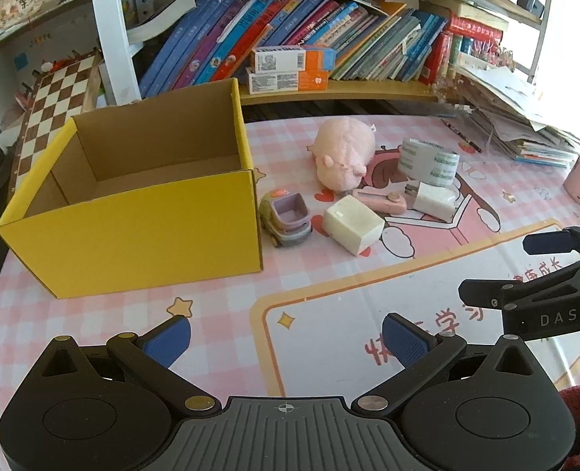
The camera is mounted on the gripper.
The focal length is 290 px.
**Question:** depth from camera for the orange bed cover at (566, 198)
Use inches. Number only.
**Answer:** Not in view.

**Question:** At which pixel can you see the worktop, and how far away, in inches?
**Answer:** (223, 328), 9.4 inches

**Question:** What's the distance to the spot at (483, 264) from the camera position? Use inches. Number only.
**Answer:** 11.3

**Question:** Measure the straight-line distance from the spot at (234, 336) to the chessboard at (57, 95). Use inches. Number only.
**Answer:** 19.2

